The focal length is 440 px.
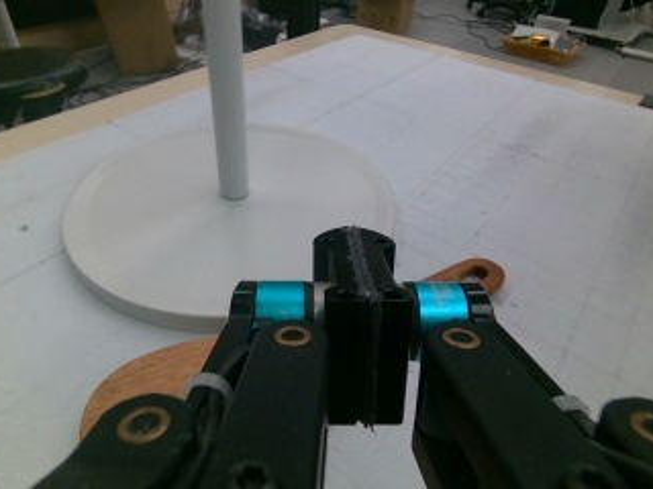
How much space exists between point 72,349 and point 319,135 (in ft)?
0.782

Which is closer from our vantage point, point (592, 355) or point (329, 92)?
point (592, 355)

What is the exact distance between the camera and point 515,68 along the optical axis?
2.007 ft

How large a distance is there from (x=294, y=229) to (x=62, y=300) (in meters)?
0.131

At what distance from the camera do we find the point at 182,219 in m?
0.264

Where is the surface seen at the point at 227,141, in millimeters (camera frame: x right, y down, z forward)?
(-58, -60, 257)

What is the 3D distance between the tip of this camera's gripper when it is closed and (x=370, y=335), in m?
0.044

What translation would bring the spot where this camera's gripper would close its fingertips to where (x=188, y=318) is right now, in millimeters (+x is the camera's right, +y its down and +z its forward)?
(-71, 28, 96)

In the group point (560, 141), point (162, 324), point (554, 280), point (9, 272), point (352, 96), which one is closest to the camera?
point (162, 324)

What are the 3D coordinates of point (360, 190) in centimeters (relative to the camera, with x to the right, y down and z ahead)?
(2.2, -3.7, 30.2)

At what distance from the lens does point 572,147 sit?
1.305ft

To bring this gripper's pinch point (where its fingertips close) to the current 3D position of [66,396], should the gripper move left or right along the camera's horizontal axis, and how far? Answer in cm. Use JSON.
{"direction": "left", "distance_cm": 11.6}

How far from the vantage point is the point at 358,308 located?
2.70 inches

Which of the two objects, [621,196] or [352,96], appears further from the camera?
[352,96]

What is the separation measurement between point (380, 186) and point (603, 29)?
3568mm

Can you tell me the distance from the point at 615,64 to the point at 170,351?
325.9 centimetres

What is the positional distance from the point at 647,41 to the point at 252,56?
3.515 metres

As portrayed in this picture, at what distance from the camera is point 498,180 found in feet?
1.138

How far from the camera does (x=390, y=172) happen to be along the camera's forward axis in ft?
1.131

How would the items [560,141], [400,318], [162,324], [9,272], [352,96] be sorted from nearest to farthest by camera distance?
1. [400,318]
2. [162,324]
3. [9,272]
4. [560,141]
5. [352,96]

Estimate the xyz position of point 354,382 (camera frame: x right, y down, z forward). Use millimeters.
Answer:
(4, 23, 74)

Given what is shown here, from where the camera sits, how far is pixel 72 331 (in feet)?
0.687

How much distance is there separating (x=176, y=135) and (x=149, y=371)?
0.712 feet

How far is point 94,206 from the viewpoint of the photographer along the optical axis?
26.7 centimetres

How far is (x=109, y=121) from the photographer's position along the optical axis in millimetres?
380

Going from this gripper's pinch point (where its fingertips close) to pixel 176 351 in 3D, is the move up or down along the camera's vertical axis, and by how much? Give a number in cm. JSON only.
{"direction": "down", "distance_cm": 4.0}

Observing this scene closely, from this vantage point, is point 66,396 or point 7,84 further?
point 7,84
